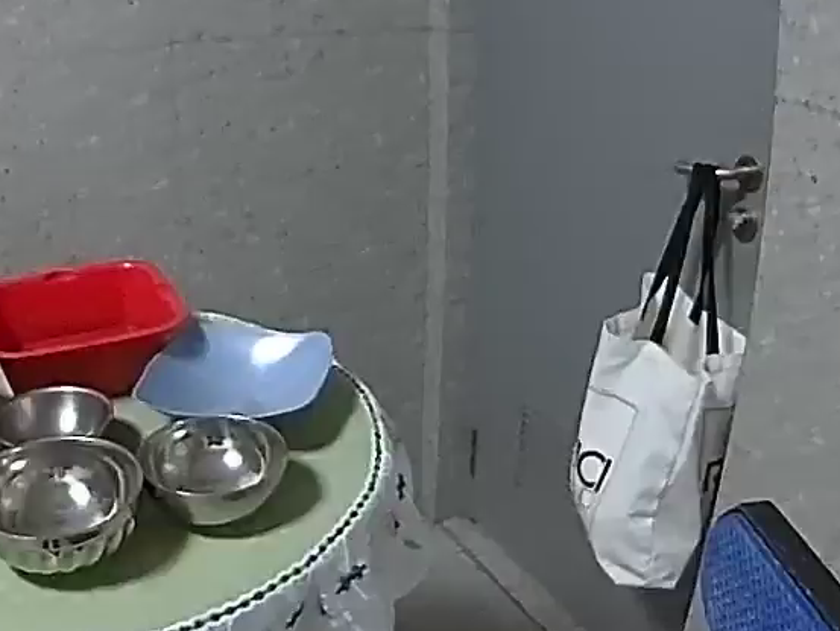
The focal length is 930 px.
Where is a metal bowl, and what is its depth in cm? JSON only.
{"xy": [53, 504], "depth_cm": 70.5}
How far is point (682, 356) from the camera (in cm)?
133.5
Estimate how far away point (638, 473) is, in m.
1.30
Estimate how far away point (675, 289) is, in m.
1.32
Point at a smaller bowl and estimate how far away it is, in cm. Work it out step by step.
Pixel: (214, 470)
Opposite edges: (143, 472), (283, 472)
Span in pixels = 283 - 143 = 140 px
True span ≈ 11.5 cm
Distance from the camera = focal length × true span / span in pixels = 930 × 11.5 / 140 = 76.4 cm
